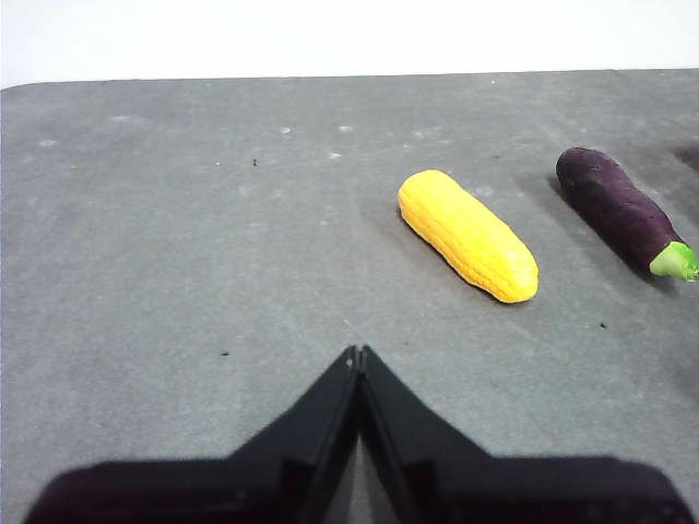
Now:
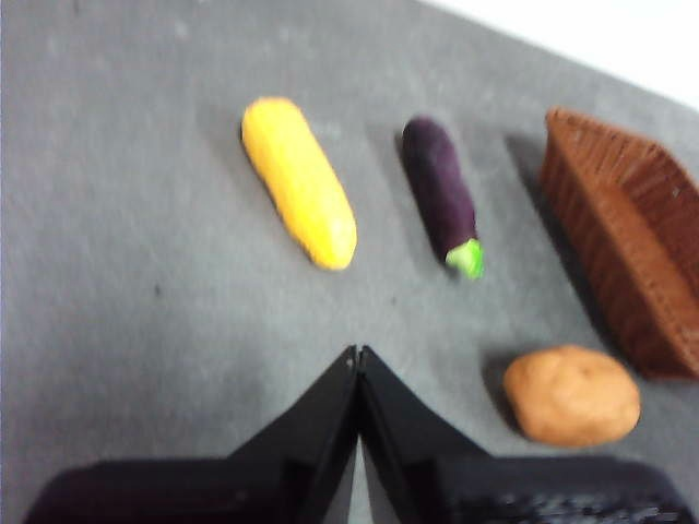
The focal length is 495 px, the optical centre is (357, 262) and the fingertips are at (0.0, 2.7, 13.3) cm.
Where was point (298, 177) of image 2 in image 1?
[460, 223]
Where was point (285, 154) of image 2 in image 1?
[443, 208]
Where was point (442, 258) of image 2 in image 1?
[646, 270]
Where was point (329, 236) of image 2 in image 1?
[505, 265]
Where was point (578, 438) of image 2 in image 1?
out of view
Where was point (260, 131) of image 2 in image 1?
[415, 197]
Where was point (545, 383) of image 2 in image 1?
out of view
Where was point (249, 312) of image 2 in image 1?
[446, 358]
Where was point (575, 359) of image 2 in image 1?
out of view
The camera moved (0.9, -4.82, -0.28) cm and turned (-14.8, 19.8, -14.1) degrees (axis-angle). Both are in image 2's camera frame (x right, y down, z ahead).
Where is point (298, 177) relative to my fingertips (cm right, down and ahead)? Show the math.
Match in image 1: (460, 223)
Lens distortion: small
Corrected for the turn = (460, 223) rotated by (14.8, -19.8, 14.1) degrees = (312, 97)
Parallax in y = 97 − 177 = -80 px
Pixels from centre = 97 − 262 = -165 px
Depth = (focal length × move down − pixels from centre × move ahead) ÷ parallax = (495 × (-4.82) − (-165) × (-0.28)) ÷ (-80) = (-2385.9 − 46.2) ÷ (-80) = -2432.1 ÷ (-80) = 30.4 cm
Right of the camera = (x − centre x) × depth ÷ focal length = (298 − 357) × 30.4 ÷ 495 = -3.6 cm
Down from the camera = (y − centre y) × depth ÷ focal length = (177 − 262) × 30.4 ÷ 495 = -5.2 cm
Offset = (right, down, depth) − fingertips = (-3.6, -5.2, 30.4) − (0.0, 2.7, 13.3) = (-3.6, -7.9, 17.1) cm
Would closing now pinch that exact spot? no
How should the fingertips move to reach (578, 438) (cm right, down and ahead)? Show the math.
Match in image 1: out of view, so can't triangulate
Estimated depth ≈ 28.2 cm
Right of the camera ≈ 12.5 cm
Down from the camera ≈ 9.9 cm
Offset = (right, down, depth) − fingertips = (12.5, 9.9, 28.2) − (0.0, 2.7, 13.3) = (12.5, 7.2, 14.9) cm
Would closing now pinch that exact spot? no
